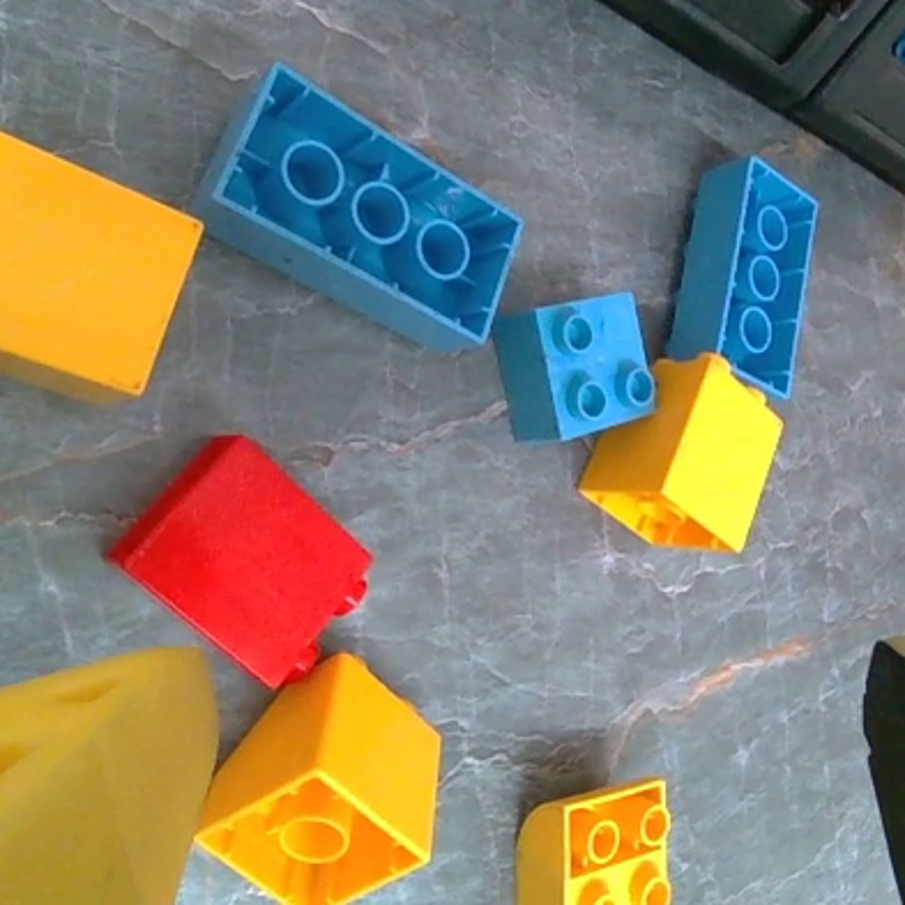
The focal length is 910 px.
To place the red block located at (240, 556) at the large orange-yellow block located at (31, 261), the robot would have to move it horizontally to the left in the image.
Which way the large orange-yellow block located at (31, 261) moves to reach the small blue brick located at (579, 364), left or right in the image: right.
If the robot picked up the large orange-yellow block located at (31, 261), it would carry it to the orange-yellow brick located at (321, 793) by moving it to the right in the frame.
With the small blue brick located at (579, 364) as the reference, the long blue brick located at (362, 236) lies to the left in the picture.
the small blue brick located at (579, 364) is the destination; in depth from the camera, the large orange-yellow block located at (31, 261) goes farther
